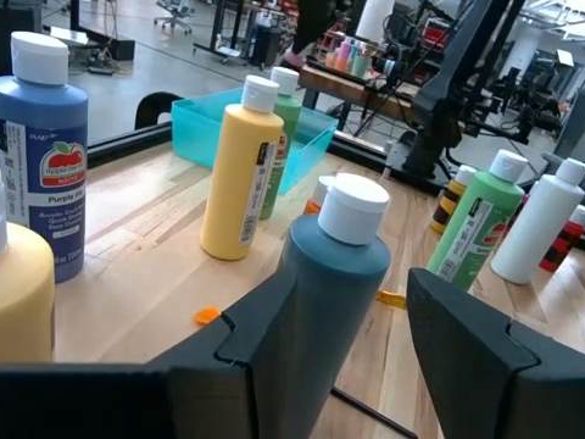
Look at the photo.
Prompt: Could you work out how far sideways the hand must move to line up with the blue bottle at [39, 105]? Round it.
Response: 7 inches left, more or less.

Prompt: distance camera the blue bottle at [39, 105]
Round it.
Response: The blue bottle at [39, 105] sits about 9 inches away.

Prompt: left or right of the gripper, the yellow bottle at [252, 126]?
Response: Left for the yellow bottle at [252, 126].

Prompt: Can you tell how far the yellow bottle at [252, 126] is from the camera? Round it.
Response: Somewhere near 13 inches.

